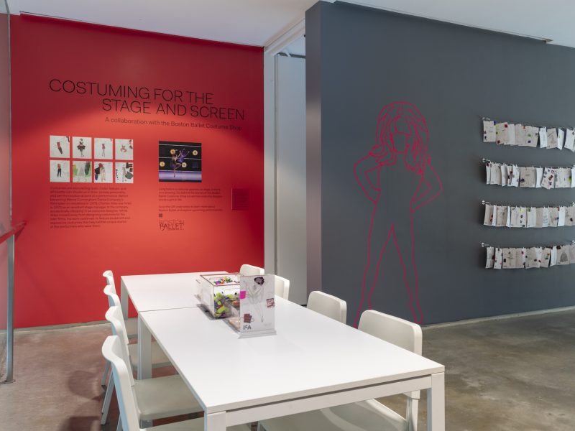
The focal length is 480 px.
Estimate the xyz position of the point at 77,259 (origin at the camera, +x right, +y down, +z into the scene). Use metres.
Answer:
(-2.18, 0.46, 5.06)

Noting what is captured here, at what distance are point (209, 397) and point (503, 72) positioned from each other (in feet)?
17.2

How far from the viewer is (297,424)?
1.91 metres

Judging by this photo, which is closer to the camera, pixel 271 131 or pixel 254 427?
pixel 254 427

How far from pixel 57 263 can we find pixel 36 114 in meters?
1.51

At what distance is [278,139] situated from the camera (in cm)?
589

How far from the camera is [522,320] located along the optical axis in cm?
531

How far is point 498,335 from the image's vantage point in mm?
4725

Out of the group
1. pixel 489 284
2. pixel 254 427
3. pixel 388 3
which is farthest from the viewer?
pixel 489 284

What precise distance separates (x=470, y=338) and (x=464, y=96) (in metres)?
2.52

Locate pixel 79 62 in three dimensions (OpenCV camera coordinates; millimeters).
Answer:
(-2158, -1593, 5067)

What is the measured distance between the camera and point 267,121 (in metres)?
5.84

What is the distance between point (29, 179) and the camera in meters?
4.87

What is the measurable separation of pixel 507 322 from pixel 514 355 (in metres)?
1.27

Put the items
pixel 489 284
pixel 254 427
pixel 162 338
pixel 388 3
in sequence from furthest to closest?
pixel 489 284 > pixel 388 3 > pixel 254 427 > pixel 162 338

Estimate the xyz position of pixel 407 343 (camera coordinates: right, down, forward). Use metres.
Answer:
(0.50, 0.53, 2.00)

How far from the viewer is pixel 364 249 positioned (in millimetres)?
4628

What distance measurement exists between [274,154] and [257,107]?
587 millimetres

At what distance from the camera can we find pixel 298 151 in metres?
6.00

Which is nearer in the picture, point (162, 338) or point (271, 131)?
point (162, 338)

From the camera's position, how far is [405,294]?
190 inches

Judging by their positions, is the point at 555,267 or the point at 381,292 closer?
the point at 381,292

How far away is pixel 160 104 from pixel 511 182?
3.96 metres
